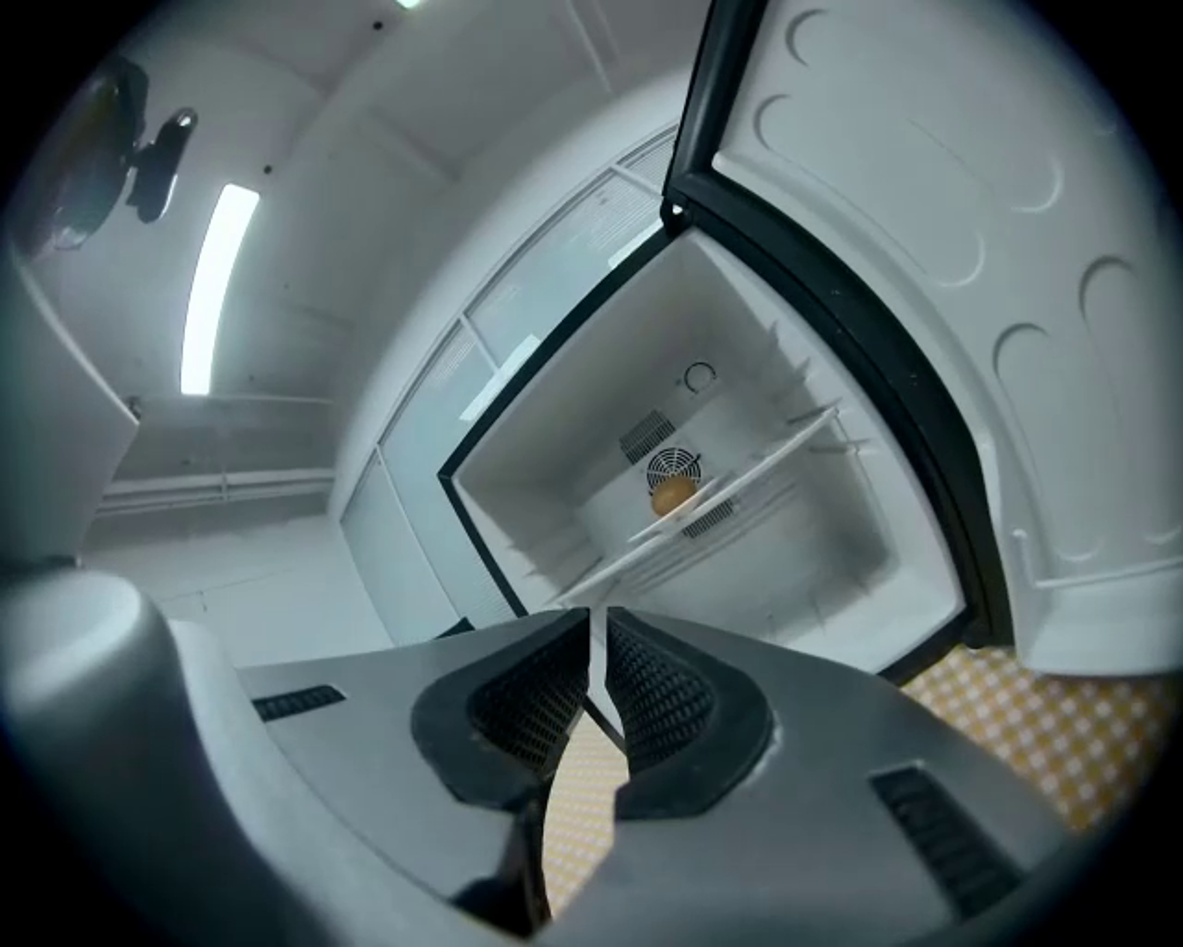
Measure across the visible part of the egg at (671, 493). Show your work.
Physical size ≈ 5.4 cm
Endpoints: (653, 507), (690, 479)
Size in pixels = sqrt((690 - 653)^2 + (507 - 479)^2) = 46 px
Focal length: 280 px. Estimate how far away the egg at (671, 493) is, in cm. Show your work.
Depth = focal length * physical size / size in pixels = 280 * 5.4 / 46 = 32.9 cm
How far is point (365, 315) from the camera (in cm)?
169.2
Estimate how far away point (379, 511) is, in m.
1.704
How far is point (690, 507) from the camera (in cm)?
27.5
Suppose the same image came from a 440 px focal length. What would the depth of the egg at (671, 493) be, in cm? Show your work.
Depth = focal length * physical size / size in pixels = 440 * 5.4 / 46 = 51.7 cm
